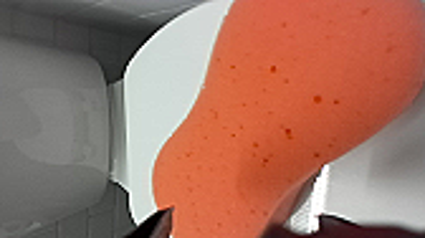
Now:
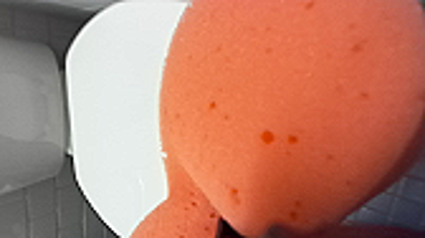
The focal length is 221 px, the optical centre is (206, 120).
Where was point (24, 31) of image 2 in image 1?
[64, 44]
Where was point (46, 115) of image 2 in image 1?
[90, 135]
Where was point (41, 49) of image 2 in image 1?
[86, 61]
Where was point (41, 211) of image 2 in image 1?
out of view
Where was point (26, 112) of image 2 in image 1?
[69, 133]
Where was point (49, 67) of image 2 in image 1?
[96, 82]
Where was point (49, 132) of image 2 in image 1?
[91, 156]
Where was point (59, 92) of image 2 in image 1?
[104, 109]
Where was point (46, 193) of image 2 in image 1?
[77, 222]
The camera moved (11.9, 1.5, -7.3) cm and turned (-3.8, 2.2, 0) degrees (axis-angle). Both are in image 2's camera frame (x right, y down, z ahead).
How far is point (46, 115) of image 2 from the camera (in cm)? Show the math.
Same point in image 1: (90, 135)
Lens distortion: small
Corrected for the turn = (90, 135) rotated by (3.8, -2.2, 0) degrees = (79, 120)
Shift in x = 79 - 46 = 33 px
Pixels from centre = 79 - 206 = -127 px
Depth = (focal length · move right - pixels from centre · move ahead) / shift = (221 · 11.9 - (-127) · (-7.3)) / 33 = (2629.9 - 927.1) / 33 = 1702.8 / 33 = 51.6 cm
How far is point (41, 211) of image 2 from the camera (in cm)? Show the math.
Same point in image 1: out of view, so can't triangulate
Depth ≈ 69.2 cm
